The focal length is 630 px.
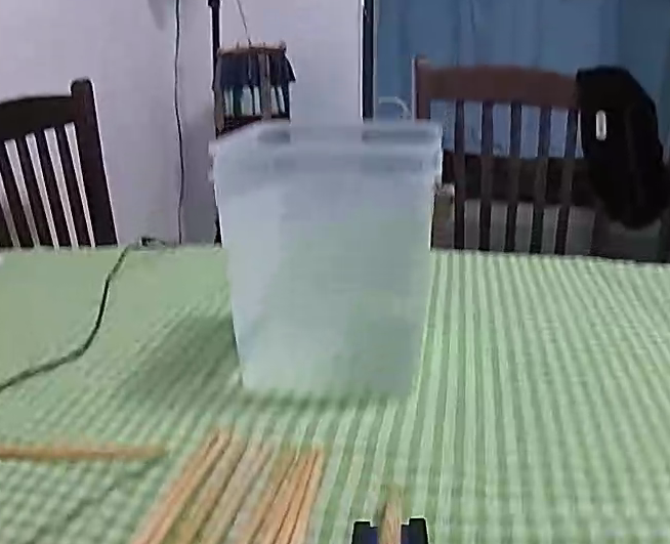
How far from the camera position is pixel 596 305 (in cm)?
58.1

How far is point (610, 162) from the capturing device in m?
1.10

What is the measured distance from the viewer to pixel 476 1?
2954 millimetres

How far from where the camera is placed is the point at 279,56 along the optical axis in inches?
69.80

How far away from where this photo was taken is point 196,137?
1937mm

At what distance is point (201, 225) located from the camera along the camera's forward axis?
203.8cm

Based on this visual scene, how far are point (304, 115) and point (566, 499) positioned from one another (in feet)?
5.88

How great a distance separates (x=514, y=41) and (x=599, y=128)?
2138mm

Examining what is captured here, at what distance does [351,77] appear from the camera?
1977 mm

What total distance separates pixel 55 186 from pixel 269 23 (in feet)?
3.34

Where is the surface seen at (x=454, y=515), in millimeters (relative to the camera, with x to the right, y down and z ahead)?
(63, 129, 314)

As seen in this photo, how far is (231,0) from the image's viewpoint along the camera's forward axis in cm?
180.7

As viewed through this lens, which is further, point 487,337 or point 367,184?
point 487,337

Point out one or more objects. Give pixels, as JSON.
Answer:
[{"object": "chopstick", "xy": [390, 534]}]

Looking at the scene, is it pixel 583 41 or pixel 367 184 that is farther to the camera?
pixel 583 41

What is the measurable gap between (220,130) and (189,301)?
1.30 m

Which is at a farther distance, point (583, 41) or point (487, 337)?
point (583, 41)

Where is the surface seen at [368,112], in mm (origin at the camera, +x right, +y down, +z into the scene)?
(104, -540, 2082)
